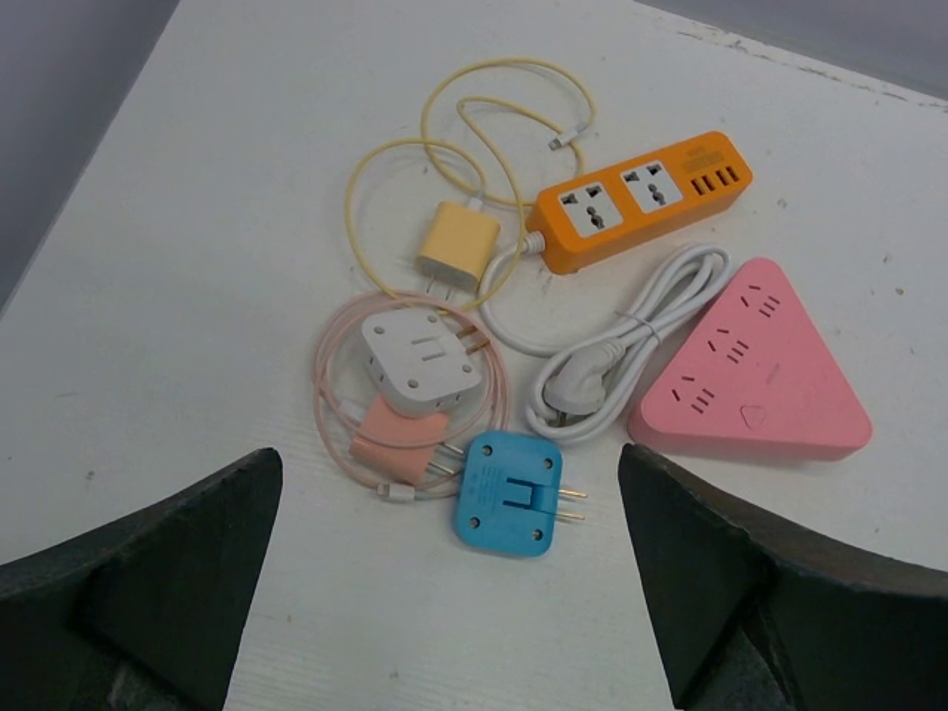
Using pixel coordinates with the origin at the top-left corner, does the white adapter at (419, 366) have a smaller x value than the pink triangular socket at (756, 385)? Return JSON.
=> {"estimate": "yes"}
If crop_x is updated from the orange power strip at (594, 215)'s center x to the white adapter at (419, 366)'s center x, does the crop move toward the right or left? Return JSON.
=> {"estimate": "left"}
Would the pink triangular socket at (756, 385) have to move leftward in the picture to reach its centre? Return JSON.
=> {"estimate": "yes"}
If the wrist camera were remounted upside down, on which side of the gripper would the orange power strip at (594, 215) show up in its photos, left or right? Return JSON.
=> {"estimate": "left"}
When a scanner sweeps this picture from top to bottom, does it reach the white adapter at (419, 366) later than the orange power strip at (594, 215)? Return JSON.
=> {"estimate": "yes"}
